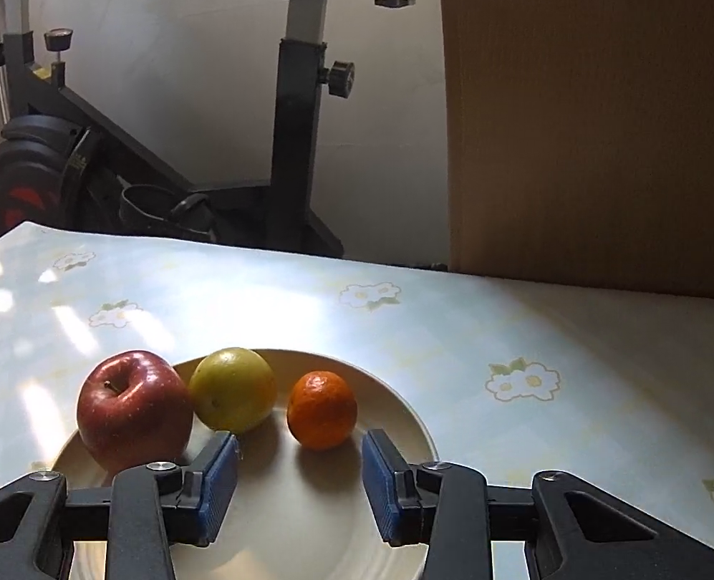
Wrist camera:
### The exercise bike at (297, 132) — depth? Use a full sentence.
Seen from the camera, the exercise bike at (297, 132) lies at a depth of 77.2 cm.

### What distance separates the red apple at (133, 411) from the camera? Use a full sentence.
In this image, the depth of the red apple at (133, 411) is roughly 23.1 cm.

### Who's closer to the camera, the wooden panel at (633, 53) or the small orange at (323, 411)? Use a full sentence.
Between the wooden panel at (633, 53) and the small orange at (323, 411), the one that comes first in depth is the small orange.

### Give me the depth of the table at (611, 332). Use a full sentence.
The distance between the lens and the table at (611, 332) is 34.4 cm.

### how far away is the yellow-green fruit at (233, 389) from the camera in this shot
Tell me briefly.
The yellow-green fruit at (233, 389) sits 26.7 cm from the camera.

